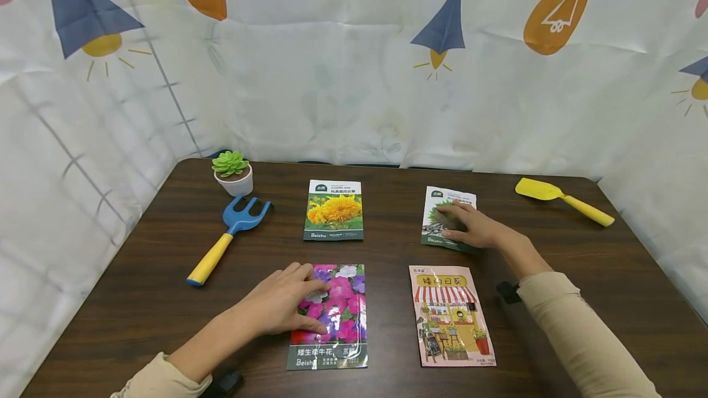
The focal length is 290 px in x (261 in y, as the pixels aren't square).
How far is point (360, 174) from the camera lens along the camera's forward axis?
2.202ft

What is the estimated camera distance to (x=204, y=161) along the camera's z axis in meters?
0.684

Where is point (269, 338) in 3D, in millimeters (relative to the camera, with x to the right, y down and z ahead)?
(-125, 228, 426)

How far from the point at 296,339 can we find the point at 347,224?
23.8cm

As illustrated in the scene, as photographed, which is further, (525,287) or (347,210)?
(347,210)

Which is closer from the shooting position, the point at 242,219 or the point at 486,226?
the point at 486,226

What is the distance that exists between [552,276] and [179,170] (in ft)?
2.393

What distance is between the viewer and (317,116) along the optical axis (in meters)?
0.618

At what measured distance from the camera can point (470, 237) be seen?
50.4 centimetres

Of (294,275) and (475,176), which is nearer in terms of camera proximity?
(294,275)

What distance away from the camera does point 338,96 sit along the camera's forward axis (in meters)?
0.578

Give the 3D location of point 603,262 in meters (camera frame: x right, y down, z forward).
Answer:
(0.492, 0.139, 0.542)

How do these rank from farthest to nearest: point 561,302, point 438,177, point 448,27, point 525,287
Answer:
point 438,177 → point 448,27 → point 525,287 → point 561,302

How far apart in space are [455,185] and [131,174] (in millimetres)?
663

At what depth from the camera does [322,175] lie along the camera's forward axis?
0.668 metres

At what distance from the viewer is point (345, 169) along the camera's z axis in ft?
2.253

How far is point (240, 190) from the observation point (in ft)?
1.922

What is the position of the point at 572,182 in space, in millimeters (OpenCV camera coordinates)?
(560, -48, 714)

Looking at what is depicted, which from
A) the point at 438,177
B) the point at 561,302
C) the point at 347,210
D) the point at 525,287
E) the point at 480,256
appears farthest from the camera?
the point at 438,177

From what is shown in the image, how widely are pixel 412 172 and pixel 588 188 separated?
17.48 inches

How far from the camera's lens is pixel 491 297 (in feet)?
1.574

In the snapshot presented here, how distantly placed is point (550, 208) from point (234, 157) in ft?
2.272

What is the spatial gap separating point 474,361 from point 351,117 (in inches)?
21.03
